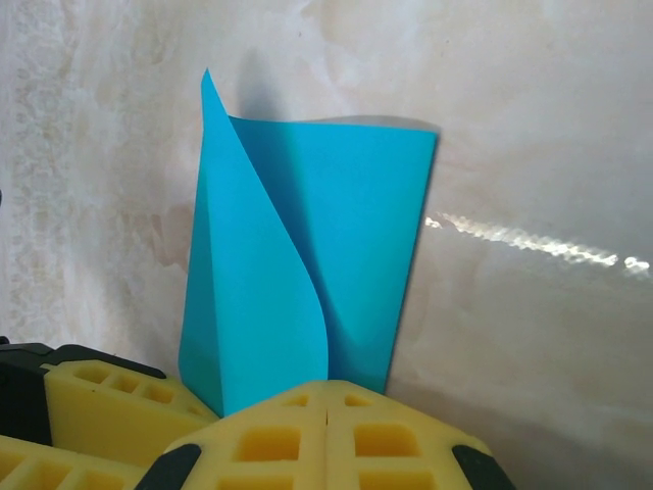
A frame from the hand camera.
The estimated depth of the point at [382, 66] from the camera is 9cm.
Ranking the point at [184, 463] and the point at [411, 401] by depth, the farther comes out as the point at [411, 401].
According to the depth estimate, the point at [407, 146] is 8cm from the camera.
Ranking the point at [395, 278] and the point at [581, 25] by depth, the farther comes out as the point at [395, 278].
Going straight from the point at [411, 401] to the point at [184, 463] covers 5cm.
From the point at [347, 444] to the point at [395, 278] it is 4cm.
